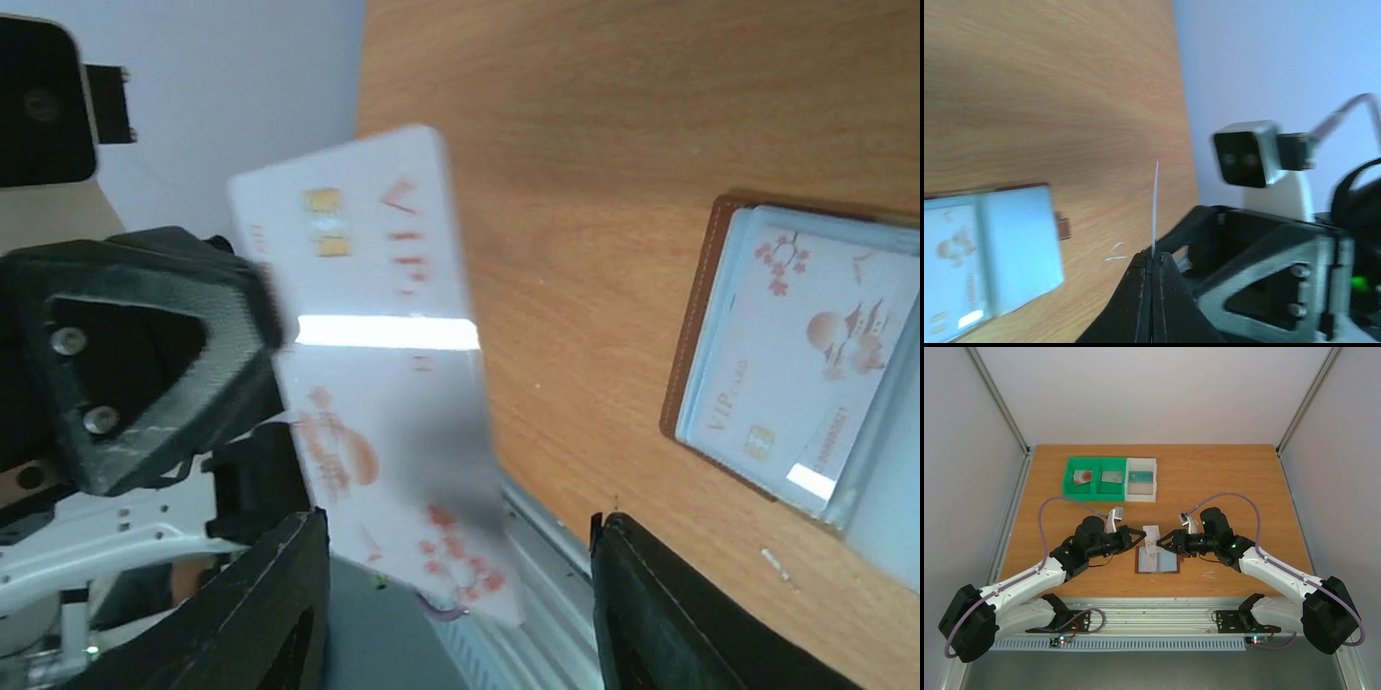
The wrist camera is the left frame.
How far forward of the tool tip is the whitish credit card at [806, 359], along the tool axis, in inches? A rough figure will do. 4 in
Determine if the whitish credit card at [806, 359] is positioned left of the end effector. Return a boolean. False
